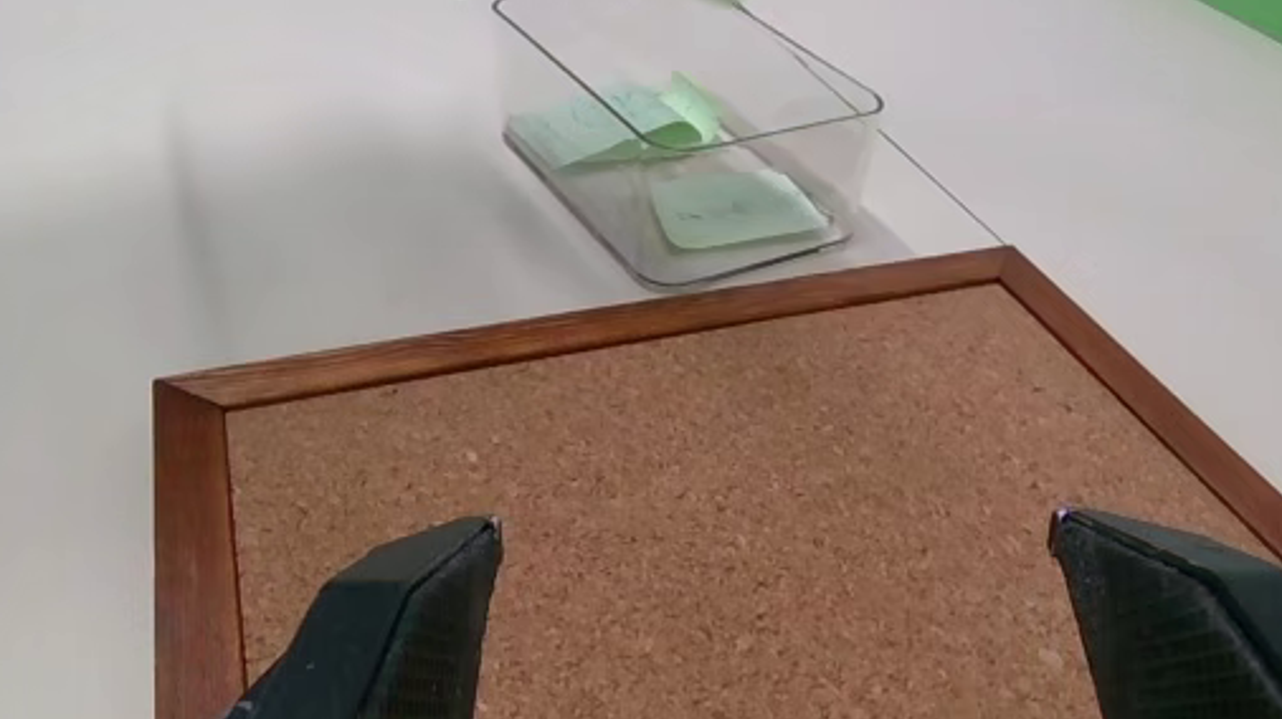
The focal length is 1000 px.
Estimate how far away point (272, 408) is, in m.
0.279
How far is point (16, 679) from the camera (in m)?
0.224
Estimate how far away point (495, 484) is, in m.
0.261
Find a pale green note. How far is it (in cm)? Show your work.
Location: (705, 208)
Endpoints: (660, 218), (805, 195)
Span in the image = sqrt((805 - 660)**2 + (218 - 195)**2) = 147 px
Physical span ~ 5.8 cm
Depth = focal length * physical span / span in the image = 1000 * 5.8 / 147 = 39.5 cm
